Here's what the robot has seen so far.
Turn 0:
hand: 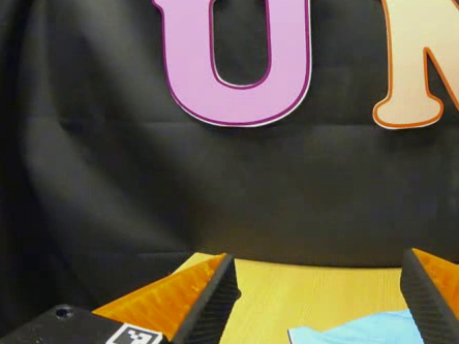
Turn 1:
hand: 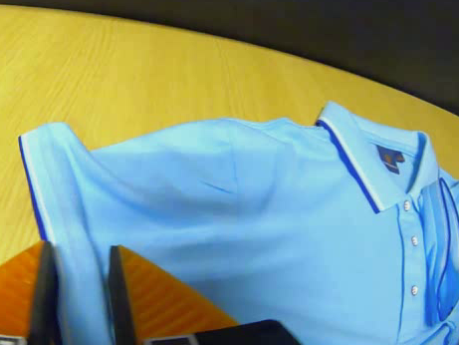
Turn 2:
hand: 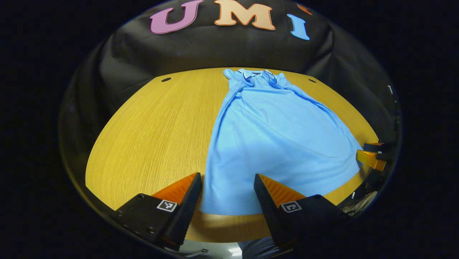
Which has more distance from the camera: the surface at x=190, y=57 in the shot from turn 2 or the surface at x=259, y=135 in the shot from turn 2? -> surface at x=190, y=57 in the shot from turn 2
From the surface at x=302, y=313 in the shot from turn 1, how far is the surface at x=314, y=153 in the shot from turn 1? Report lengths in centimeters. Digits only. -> 12.8
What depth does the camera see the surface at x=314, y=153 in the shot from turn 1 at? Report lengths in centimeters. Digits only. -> 24.1
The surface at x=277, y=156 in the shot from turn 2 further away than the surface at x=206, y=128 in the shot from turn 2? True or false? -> false
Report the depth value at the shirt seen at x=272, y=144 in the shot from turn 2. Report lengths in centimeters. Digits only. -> 18.4
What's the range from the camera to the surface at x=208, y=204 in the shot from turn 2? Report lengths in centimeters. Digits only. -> 11.8
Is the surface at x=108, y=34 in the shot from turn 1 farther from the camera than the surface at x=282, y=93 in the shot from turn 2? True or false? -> false
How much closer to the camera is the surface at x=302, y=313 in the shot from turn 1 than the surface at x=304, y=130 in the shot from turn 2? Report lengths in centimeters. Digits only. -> 3.3
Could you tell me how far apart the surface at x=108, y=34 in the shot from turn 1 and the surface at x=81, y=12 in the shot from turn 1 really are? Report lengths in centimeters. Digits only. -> 5.8
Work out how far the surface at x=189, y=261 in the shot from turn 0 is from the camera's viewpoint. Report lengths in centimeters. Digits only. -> 66.9
